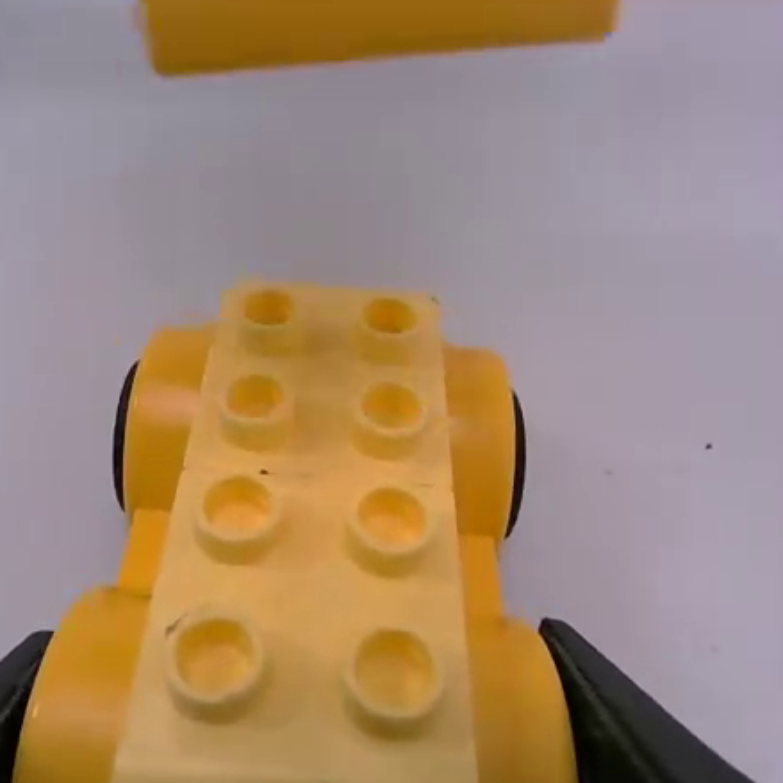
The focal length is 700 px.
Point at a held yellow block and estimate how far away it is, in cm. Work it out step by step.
Position in the image: (379, 13)
Opposite edges: (141, 25), (616, 25)
Apparent span = 616 − 141 = 475 px
Real span ≈ 3.2 cm
Distance = focal length × real span ÷ apparent span = 700 × 3.2 ÷ 475 = 4.7 cm
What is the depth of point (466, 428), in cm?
9.7
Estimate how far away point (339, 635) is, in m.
0.066
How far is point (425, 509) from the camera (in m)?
0.075
